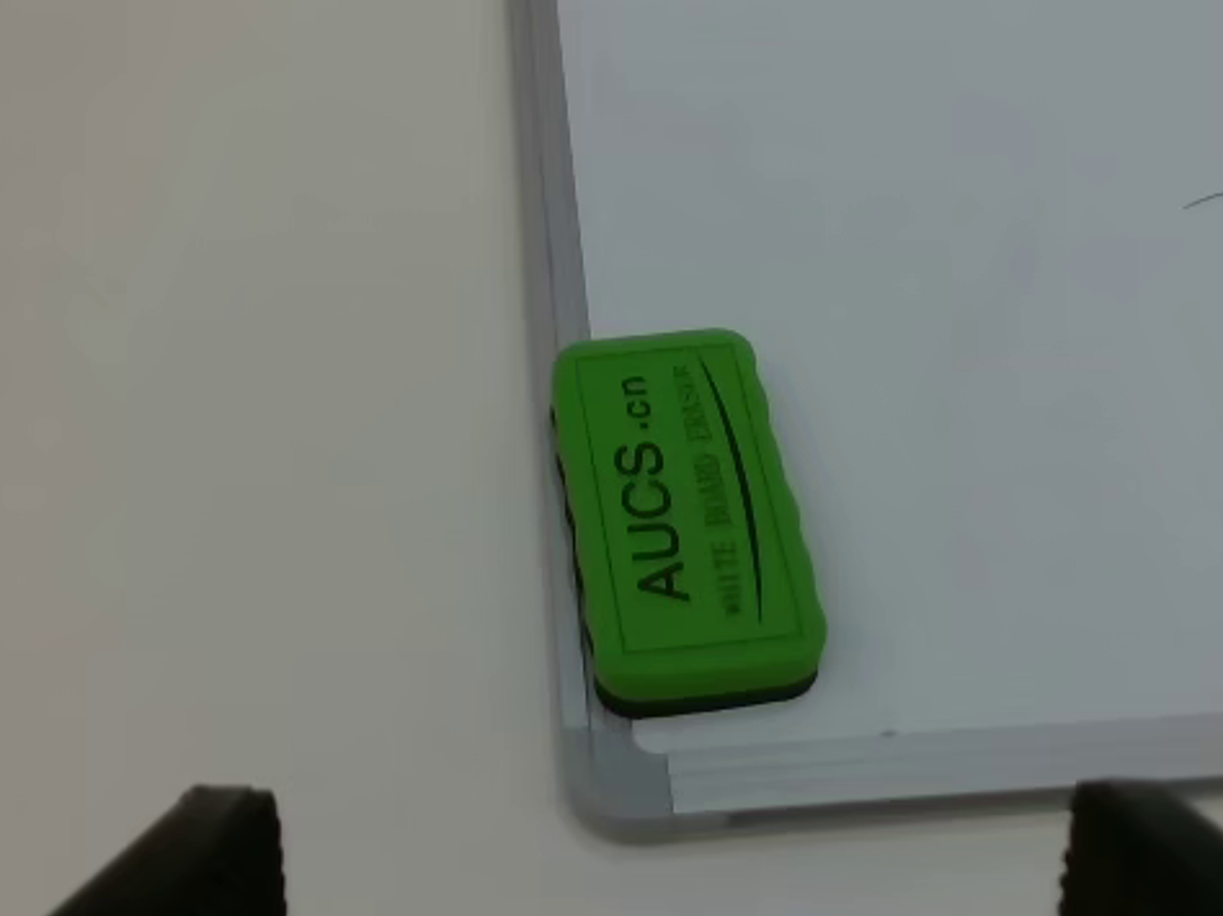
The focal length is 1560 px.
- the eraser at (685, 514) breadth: 5.8 cm.
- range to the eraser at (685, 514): 39.7 cm.
